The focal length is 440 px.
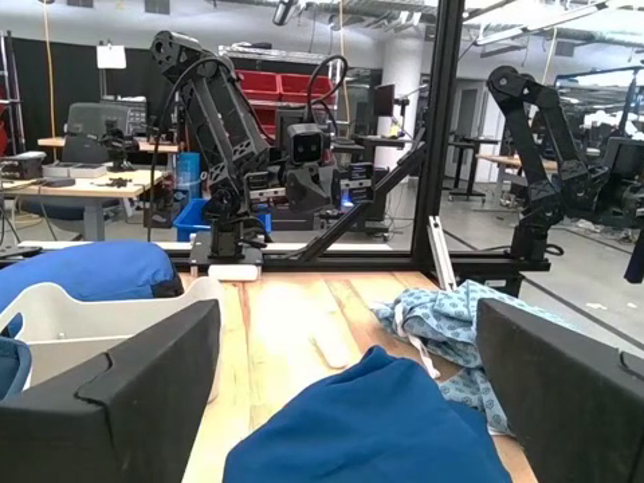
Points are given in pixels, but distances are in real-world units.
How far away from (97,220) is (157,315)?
1.89m

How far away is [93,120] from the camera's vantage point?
248.1cm

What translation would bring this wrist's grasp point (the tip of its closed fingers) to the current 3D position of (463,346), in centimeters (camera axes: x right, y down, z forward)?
(14.5, 9.4, 36.1)

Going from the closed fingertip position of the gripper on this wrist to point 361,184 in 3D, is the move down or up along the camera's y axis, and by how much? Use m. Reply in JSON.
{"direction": "up", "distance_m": 0.102}

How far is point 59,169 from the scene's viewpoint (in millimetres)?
2088

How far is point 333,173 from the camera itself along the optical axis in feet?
1.95

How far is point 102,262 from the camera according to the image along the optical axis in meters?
0.58

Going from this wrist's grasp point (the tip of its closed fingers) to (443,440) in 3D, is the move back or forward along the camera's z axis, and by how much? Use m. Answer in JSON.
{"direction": "forward", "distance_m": 0.138}

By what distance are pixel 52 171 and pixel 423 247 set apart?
2.00 meters

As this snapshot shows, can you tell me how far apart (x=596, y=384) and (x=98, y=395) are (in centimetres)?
7.5

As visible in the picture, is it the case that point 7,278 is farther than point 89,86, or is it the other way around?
point 89,86

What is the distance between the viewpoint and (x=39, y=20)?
13.284 ft

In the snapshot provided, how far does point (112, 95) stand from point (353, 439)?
4.70 metres

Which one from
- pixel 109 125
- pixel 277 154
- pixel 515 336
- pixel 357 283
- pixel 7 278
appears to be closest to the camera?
pixel 515 336

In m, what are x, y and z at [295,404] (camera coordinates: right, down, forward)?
(-0.018, 0.114, 0.301)

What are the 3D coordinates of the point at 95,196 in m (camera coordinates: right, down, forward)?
(-0.984, -0.195, 1.860)

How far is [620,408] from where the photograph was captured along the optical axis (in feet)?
0.21

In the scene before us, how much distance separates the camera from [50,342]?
34.1 centimetres

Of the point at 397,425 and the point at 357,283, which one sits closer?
the point at 397,425

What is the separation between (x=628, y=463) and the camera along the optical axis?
0.06 meters

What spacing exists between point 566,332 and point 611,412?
20mm

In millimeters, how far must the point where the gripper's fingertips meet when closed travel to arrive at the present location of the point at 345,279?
665

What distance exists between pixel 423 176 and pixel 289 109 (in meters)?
0.28

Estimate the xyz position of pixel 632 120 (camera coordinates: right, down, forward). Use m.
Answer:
(3.532, -1.381, 4.983)

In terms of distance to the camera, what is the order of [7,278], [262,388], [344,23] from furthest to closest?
1. [344,23]
2. [7,278]
3. [262,388]

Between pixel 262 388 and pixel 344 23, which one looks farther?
pixel 344 23

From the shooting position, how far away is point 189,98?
706 mm
